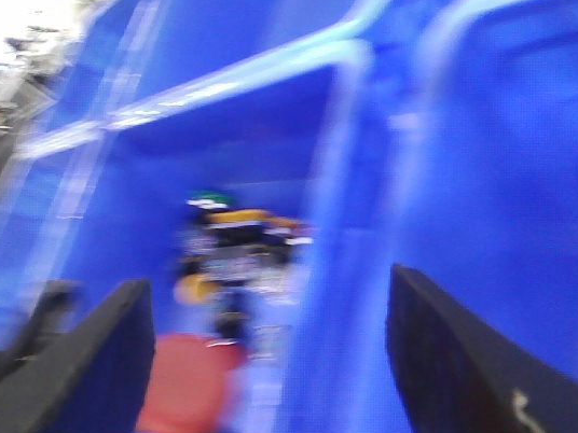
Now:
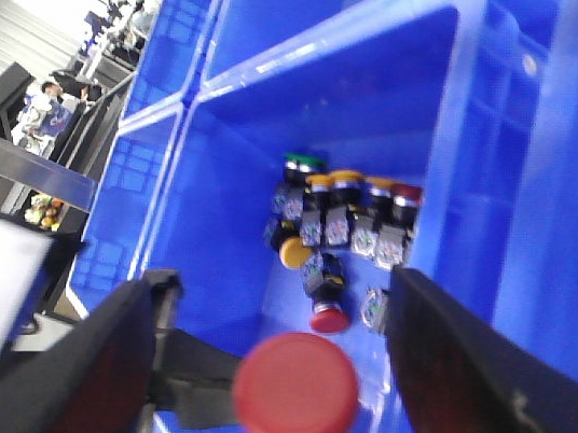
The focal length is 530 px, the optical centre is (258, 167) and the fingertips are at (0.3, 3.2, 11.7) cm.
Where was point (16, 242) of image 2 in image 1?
out of view
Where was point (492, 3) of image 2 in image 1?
[380, 64]
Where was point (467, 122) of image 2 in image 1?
[346, 166]
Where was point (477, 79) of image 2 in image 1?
[359, 130]
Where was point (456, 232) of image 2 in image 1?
[335, 260]
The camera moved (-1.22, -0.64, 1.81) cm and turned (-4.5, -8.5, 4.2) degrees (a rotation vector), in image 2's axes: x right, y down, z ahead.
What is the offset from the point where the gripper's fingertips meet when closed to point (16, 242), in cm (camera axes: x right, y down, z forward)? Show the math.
Same point in image 1: out of view, so can't triangulate
Estimated depth ≈ 20.3 cm
Right of the camera = (x - centre x) × depth / focal length = (16 - 258) × 20.3 / 530 = -9.3 cm
Down from the camera = (y - centre y) × depth / focal length = (242 - 167) × 20.3 / 530 = 2.9 cm
From the fingertips = (right, down, depth) - fingertips = (-9.3, 2.9, 20.3) - (0.3, 3.2, 11.7) = (-9.6, -0.3, 8.6) cm
Between the fingers? no
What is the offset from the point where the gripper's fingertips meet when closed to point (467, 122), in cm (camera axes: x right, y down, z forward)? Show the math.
Same point in image 1: (346, 166)
Lens distortion: small
With the camera's turn undone = (346, 166) rotated by (4.5, 8.5, -4.2) degrees = (428, 114)
Disparity in x = 428 - 467 = -39 px
Pixels from centre = 428 - 258 = 170 px
Depth = (focal length × move right - pixels from centre × move ahead) / disparity = (530 × (-1.22) - 170 × 1.81) / (-39) = (-646.6 - 307.7) / (-39) = -954.3 / (-39) = 24.5 cm
Right of the camera = (x - centre x) × depth / focal length = (467 - 258) × 24.5 / 530 = 9.7 cm
Down from the camera = (y - centre y) × depth / focal length = (122 - 167) × 24.5 / 530 = -2.1 cm
From the fingertips = (right, down, depth) - fingertips = (9.7, -2.1, 24.5) - (0.3, 3.2, 11.7) = (9.4, -5.3, 12.8) cm
Between the fingers? no
